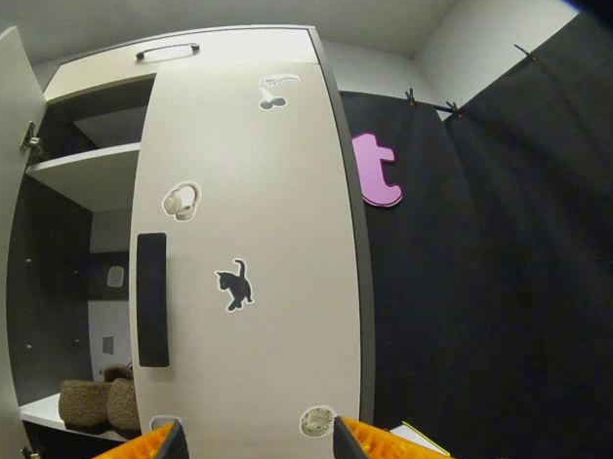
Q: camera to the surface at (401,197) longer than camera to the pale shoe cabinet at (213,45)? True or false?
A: true
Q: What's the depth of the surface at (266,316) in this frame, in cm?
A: Approximately 31.2 centimeters.
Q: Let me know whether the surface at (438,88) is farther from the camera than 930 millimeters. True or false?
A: true
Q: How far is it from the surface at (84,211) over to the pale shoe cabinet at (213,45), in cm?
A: It comes to 49.2 centimeters.
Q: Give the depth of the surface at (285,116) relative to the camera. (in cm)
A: The surface at (285,116) sits about 40.4 centimeters away.
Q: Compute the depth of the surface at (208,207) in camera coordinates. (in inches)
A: The surface at (208,207) sits about 13.5 inches away.
